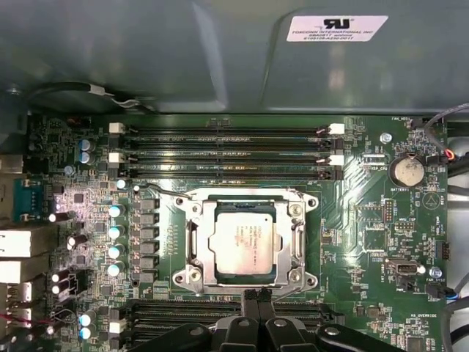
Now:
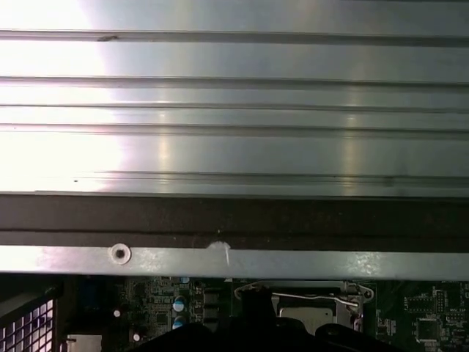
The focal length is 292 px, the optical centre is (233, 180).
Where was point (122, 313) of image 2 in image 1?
[60, 220]
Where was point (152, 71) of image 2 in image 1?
out of view
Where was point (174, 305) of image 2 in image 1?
[111, 210]
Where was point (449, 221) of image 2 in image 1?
moved
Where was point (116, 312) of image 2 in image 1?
[51, 217]
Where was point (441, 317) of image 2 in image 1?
[389, 227]
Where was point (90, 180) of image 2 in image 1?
hidden
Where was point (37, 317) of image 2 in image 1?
out of view
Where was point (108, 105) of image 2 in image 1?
hidden
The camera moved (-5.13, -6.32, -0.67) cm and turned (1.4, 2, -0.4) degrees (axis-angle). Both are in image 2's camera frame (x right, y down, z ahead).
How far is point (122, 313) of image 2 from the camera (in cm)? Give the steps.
Same point in image 1: (60, 220)
Lens distortion: small
Without the rotation = (60, 220) rotated by (-1.4, -2, 0.4) degrees = (45, 227)
Disparity in y = 227 - 313 = -86 px
Pixels from centre = 227 - 180 = 47 px
Depth = (focal length × move down - pixels from centre × move ahead) / disparity = (292 × (-6.32) - 47 × (-0.67)) / (-86) = (-1845.44 - (-31.49)) / (-86) = -1813.95 / (-86) = 21.1 cm
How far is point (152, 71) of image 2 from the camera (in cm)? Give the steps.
Same point in image 1: out of view, so can't triangulate
Estimated depth ≈ 23.5 cm
